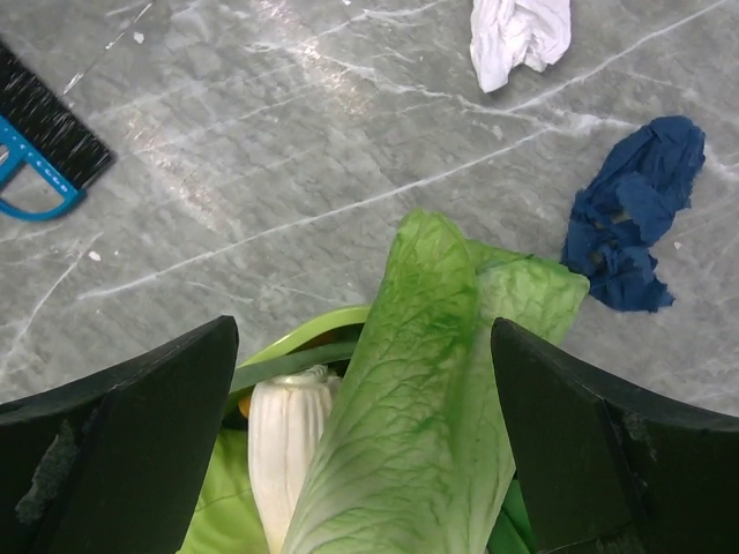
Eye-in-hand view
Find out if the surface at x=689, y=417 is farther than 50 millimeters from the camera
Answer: yes
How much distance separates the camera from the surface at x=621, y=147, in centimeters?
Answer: 28 centimeters
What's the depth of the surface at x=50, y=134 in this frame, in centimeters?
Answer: 29 centimeters
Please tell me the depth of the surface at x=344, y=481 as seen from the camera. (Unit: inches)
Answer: 7 inches
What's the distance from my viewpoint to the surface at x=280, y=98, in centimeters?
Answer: 28 centimeters
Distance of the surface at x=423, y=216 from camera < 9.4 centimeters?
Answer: no
